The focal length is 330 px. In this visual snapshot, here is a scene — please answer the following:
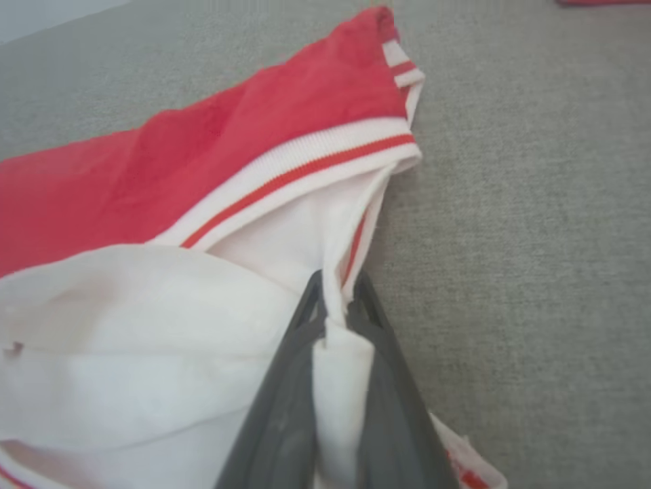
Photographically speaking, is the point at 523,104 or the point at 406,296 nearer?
the point at 406,296

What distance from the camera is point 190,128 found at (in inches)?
5.75

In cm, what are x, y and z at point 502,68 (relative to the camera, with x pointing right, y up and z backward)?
(7.6, 7.6, -14.3)

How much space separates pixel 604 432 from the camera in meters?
0.074

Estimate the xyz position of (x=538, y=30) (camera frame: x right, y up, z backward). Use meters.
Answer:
(0.099, 0.100, -0.152)

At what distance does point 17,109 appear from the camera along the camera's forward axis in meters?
0.226

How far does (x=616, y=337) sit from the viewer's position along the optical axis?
0.083 meters

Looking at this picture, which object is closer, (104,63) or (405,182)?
(405,182)

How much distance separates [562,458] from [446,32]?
0.596 feet

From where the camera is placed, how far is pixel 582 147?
0.114 meters

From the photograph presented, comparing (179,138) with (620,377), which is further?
(179,138)

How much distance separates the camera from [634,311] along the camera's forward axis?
0.279ft

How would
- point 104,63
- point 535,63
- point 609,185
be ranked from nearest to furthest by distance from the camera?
point 609,185, point 535,63, point 104,63

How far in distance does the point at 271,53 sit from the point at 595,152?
0.525 ft

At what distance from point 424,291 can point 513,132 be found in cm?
7.3

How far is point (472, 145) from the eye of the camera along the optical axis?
12.5 centimetres

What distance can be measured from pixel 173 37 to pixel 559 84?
22.7 centimetres

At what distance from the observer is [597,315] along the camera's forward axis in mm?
87

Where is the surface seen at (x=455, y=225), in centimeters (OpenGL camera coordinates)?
(4.4, 0.6, -11.0)

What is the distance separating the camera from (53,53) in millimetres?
273

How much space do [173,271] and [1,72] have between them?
1.051ft

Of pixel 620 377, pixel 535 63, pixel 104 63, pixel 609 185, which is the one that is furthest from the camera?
pixel 104 63

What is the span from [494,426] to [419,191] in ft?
0.257
